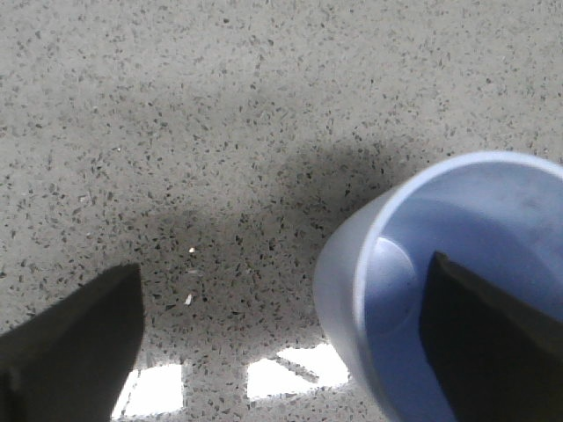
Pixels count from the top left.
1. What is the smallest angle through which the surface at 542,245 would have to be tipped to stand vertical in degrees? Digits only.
7
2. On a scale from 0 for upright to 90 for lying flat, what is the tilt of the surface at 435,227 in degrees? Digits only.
3
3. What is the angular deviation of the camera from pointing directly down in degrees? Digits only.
10
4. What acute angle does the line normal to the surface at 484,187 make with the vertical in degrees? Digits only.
89
